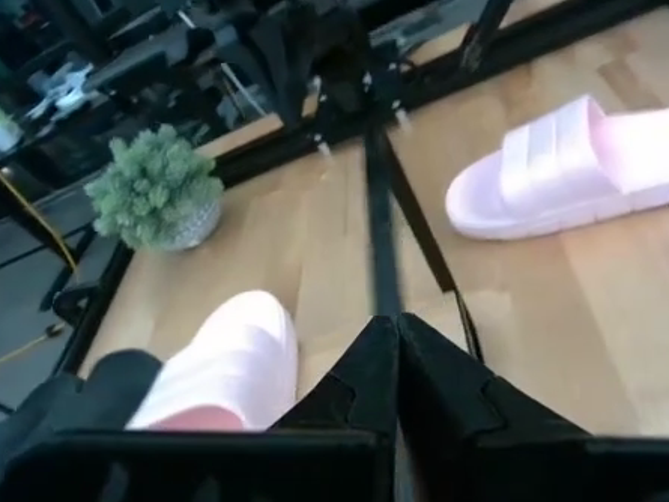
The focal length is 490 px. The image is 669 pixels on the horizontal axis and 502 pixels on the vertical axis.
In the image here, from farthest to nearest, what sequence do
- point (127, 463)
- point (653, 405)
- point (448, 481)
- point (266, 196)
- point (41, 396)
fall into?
point (266, 196)
point (41, 396)
point (653, 405)
point (448, 481)
point (127, 463)

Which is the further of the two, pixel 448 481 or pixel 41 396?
pixel 41 396

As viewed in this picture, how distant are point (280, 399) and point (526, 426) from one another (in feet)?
0.848

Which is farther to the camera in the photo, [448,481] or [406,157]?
[406,157]

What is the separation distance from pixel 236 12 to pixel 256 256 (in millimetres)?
265

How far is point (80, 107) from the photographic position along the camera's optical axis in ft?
6.316

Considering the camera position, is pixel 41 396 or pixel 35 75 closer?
pixel 41 396

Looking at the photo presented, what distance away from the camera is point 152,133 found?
0.575 metres

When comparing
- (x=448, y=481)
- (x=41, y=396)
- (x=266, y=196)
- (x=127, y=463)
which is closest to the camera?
(x=127, y=463)

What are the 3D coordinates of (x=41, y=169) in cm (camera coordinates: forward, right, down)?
(371.8, -221.9, -62.1)

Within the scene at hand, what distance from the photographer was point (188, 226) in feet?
1.948

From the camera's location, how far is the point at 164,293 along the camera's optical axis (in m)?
0.593

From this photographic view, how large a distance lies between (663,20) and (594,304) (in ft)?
1.217

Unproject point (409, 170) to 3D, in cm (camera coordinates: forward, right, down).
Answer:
(52.9, 8.2, -8.7)

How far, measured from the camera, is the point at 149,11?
1.010 m

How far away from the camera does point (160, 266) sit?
64.6 centimetres

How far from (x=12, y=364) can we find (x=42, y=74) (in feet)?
4.823

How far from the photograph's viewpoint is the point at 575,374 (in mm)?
298

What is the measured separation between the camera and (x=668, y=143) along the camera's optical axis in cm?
34.9

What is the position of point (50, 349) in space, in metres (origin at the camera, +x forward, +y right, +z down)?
(2.463, -1.429, 0.496)

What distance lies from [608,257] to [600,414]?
11.9 centimetres

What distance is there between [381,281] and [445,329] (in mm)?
130

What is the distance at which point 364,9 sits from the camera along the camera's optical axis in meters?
0.786
